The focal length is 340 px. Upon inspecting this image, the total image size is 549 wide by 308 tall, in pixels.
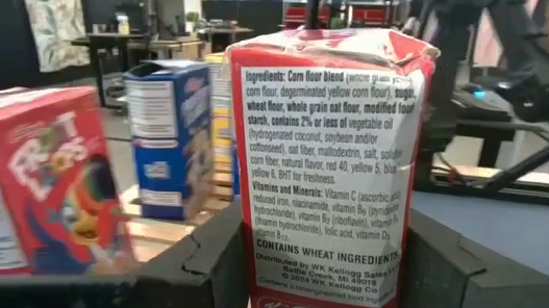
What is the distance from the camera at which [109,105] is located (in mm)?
4239

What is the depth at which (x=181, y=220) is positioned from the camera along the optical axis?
0.28 metres

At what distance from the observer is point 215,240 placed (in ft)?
0.24

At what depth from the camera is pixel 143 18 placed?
13.741ft

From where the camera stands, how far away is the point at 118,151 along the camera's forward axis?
3038 millimetres

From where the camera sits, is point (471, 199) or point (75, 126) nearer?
point (75, 126)

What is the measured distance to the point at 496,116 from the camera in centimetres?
101.5

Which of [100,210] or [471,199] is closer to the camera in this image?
[100,210]

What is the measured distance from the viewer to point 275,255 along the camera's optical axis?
80mm

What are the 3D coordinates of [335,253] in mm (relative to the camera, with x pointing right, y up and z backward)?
(14, -22, -75)

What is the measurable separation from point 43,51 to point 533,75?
612.6 centimetres

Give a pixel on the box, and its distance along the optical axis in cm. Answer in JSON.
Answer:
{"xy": [260, 268], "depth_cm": 8.3}

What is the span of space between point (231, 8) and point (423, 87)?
5.55 meters

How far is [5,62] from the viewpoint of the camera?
4581 millimetres

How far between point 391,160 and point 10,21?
6.04m

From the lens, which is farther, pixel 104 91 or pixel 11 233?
pixel 104 91

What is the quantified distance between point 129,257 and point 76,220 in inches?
2.15

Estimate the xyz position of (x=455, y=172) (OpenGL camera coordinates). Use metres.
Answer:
(0.393, -0.040, -0.717)
